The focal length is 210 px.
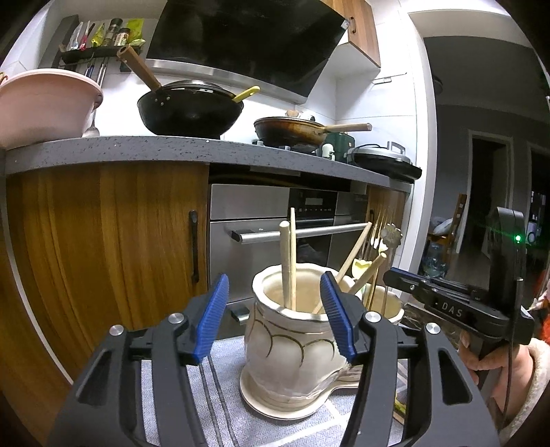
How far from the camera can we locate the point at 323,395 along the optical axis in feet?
0.547

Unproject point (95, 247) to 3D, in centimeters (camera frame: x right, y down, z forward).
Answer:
(-32.7, 4.0, 28.8)

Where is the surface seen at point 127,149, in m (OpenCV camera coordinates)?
(-0.237, -0.124, 0.269)

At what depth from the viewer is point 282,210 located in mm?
518

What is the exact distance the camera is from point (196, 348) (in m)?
0.067

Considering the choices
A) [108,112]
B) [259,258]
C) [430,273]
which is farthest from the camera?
[430,273]

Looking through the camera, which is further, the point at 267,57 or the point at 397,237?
the point at 267,57

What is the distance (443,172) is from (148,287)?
374.1 cm

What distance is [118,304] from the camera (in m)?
0.330

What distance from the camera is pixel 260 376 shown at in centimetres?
14.1

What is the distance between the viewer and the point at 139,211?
0.329 meters

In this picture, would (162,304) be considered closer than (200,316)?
No

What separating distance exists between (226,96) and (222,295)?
586mm

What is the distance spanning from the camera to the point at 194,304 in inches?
3.66

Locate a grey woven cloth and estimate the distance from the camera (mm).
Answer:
(228, 375), 205 mm

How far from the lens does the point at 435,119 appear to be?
896mm

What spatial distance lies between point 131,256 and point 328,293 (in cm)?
37.7

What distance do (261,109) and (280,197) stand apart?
75.2cm
